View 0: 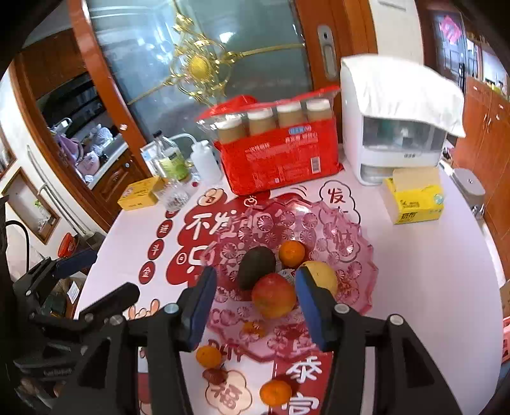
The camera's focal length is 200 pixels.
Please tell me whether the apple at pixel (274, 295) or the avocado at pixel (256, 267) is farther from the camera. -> the avocado
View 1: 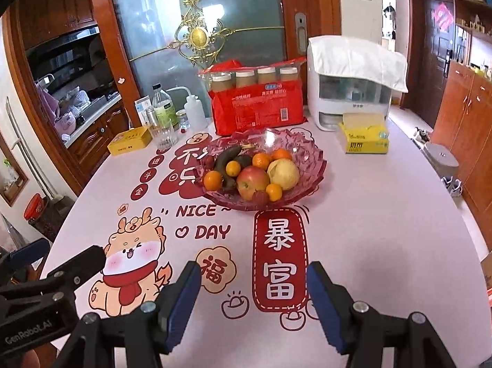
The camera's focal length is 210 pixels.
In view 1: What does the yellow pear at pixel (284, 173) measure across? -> roughly 6.2 centimeters
